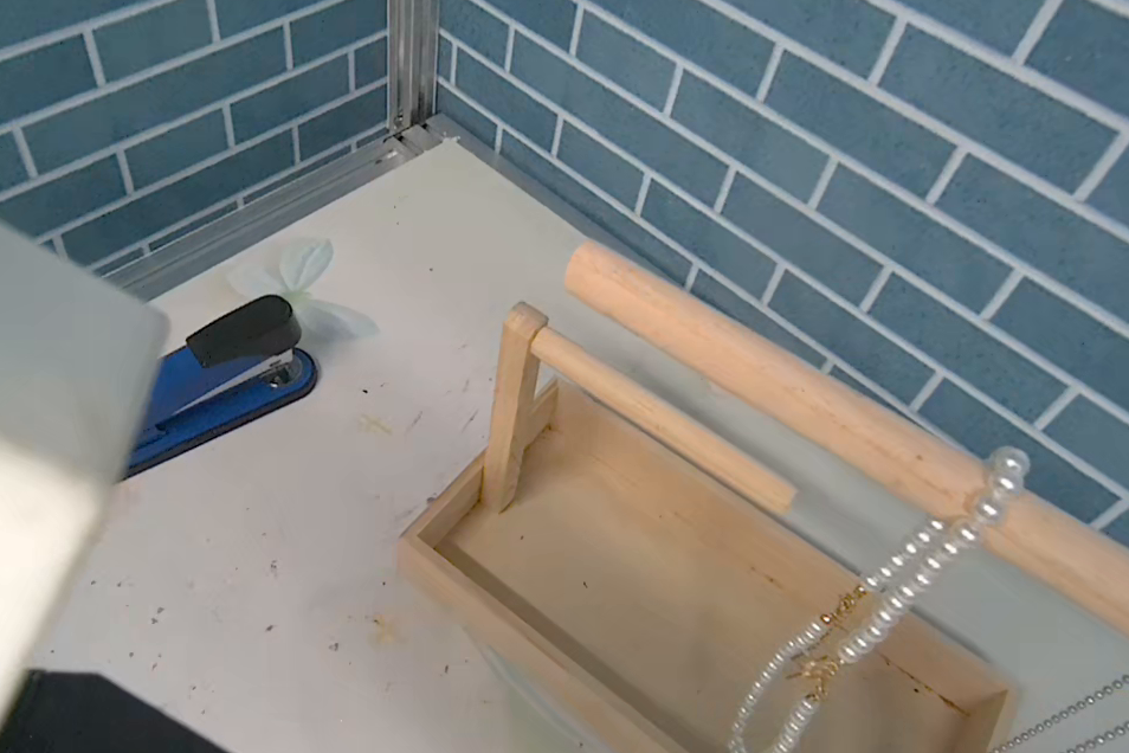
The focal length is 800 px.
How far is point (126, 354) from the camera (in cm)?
6.5
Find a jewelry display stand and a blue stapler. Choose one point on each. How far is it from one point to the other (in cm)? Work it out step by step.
Jewelry display stand: at (605, 549), depth: about 48.5 cm
Blue stapler: at (242, 367), depth: about 48.4 cm
Gap in the image plane: about 24.4 cm
Depth gap = 48.5 - 48.4 = 0.1 cm
Total distance = sqrt(gap in the image plane^2 + depth gap^2) = sqrt(24.4^2 + 0.1^2) = 24.4 cm
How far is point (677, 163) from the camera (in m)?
0.595
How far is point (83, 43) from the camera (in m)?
0.518
